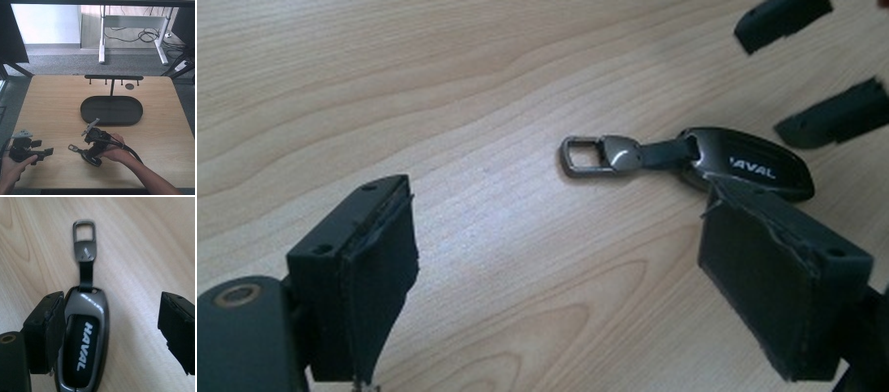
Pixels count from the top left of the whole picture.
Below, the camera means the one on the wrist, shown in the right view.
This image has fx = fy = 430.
camera to the fob @ 747,165 distance pls
Report lengths in centimetres. No need to be exact.

About 23 cm

what's the real distance the spot at pixel 329,21 to the fob @ 747,165
Report lengths in centimetres. No need to be exact.

About 22 cm

The spot at pixel 551,147 and the spot at pixel 759,90: distance? Report lengths in centimetres. No need to be exact.

About 17 cm

